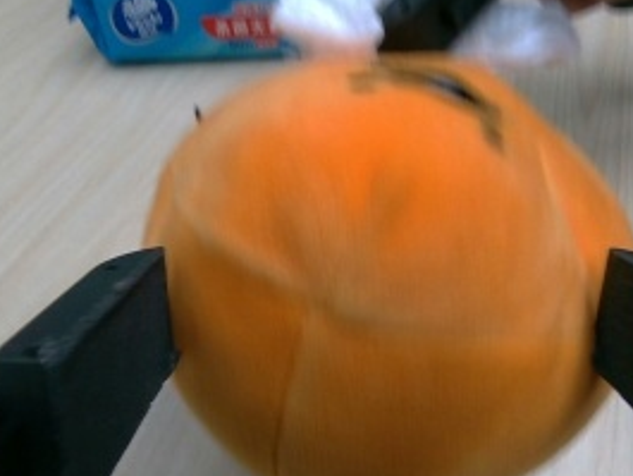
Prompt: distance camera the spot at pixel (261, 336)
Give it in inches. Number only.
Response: 3.2

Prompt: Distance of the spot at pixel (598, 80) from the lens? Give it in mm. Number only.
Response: 285

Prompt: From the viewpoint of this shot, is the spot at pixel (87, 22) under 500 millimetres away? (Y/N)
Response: Y.

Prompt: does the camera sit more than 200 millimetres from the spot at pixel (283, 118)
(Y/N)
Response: N.

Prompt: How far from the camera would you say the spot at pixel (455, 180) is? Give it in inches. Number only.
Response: 3.1

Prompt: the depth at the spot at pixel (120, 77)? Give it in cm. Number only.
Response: 30.5

